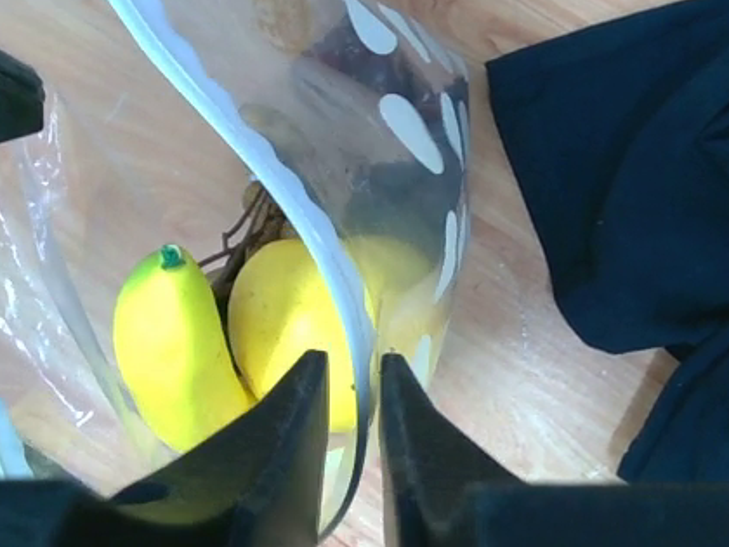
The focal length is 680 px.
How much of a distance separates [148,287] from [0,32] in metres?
0.312

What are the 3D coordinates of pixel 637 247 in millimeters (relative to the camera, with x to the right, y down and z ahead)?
(130, -12, 317)

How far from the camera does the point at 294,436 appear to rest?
0.317 ft

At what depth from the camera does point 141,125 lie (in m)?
0.401

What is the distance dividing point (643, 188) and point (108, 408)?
33.3 centimetres

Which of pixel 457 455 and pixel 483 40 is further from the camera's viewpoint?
pixel 483 40

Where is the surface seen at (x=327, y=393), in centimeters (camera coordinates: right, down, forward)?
(-0.7, 2.4, 13.3)

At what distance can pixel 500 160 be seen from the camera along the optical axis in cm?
36.7

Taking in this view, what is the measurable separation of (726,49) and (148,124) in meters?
0.308

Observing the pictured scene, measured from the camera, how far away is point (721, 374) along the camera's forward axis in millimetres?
313

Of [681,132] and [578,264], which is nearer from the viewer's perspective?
[681,132]

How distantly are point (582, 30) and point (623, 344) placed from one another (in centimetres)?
16.4

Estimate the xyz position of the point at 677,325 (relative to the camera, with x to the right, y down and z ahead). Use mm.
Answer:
(153, 25, 324)

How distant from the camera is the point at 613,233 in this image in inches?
12.54

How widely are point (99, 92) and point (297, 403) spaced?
0.352 metres

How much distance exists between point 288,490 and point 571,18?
337mm

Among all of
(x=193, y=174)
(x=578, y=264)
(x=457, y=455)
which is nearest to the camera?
(x=457, y=455)

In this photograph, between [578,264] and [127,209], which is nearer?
[578,264]

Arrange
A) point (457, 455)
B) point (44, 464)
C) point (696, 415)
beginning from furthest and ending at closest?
point (44, 464), point (696, 415), point (457, 455)

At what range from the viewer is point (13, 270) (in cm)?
42.1

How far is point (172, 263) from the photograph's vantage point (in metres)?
0.188

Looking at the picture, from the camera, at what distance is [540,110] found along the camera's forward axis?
0.355m

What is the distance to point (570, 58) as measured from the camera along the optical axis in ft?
1.147
